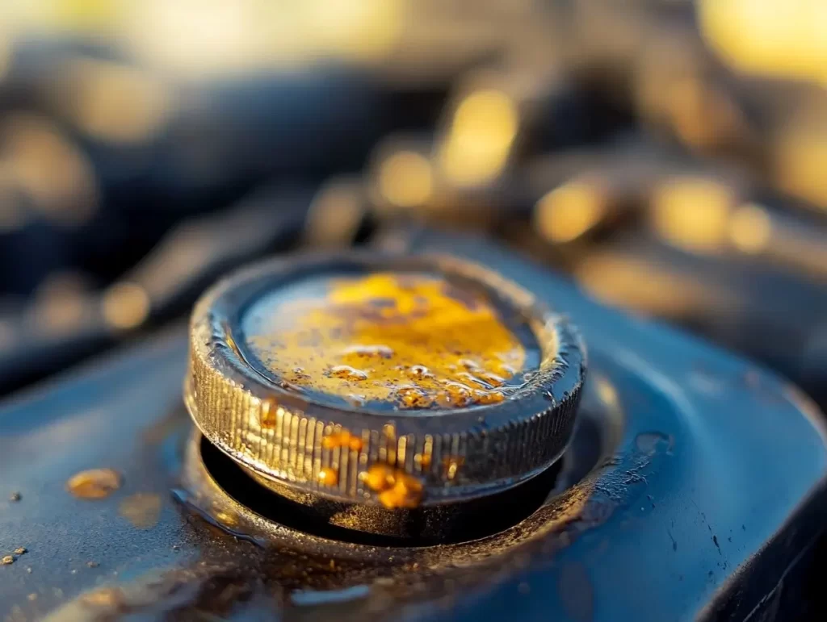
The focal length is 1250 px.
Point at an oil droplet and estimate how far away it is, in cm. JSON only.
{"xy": [393, 486], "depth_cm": 15.1}
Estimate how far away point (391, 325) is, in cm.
17.5
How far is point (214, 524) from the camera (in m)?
0.163
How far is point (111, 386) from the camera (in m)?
0.201
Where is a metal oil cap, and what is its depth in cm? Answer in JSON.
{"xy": [383, 378], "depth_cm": 16.1}
